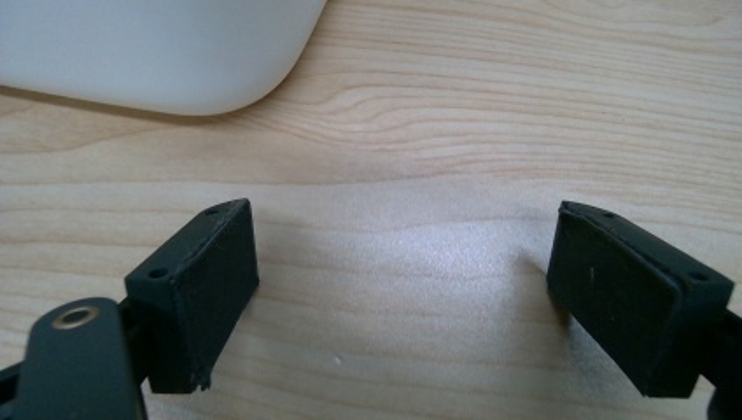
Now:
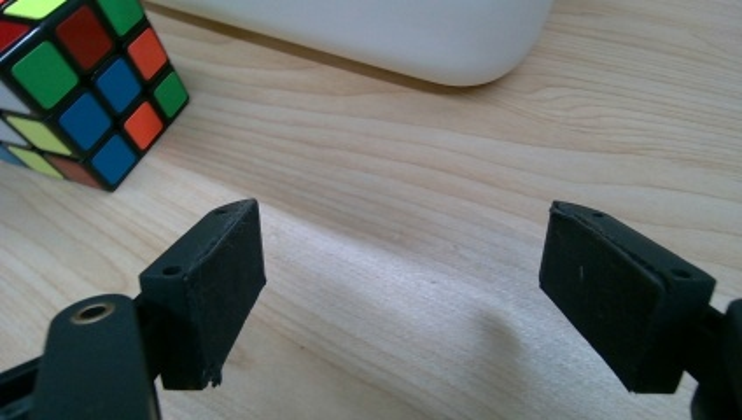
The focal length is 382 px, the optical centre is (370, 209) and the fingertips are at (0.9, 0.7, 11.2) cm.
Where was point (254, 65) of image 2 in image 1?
out of view
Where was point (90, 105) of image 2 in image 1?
out of view
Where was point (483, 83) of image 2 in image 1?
[248, 104]
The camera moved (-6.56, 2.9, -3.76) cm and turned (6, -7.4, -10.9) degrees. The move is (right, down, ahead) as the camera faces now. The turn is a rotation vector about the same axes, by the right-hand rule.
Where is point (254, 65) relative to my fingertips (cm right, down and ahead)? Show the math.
Match in image 1: out of view, so can't triangulate
Depth: about 18.5 cm
Right of the camera = (x - centre x) * depth / focal length = (254 - 370) * 18.5 / 382 = -5.6 cm
Down from the camera = (y - centre y) * depth / focal length = (65 - 209) * 18.5 / 382 = -7.0 cm
From the fingertips = (right, down, depth) - fingertips = (-5.6, -7.0, 18.5) - (0.9, 0.7, 11.2) = (-6.5, -7.7, 7.3) cm
Between the fingers? no
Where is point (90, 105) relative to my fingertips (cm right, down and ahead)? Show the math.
Match in image 1: out of view, so can't triangulate
Depth: about 12.6 cm
Right of the camera = (x - centre x) * depth / focal length = (90 - 370) * 12.6 / 382 = -9.2 cm
Down from the camera = (y - centre y) * depth / focal length = (105 - 209) * 12.6 / 382 = -3.4 cm
From the fingertips = (right, down, depth) - fingertips = (-9.2, -3.4, 12.6) - (0.9, 0.7, 11.2) = (-10.1, -4.1, 1.4) cm
Between the fingers? no
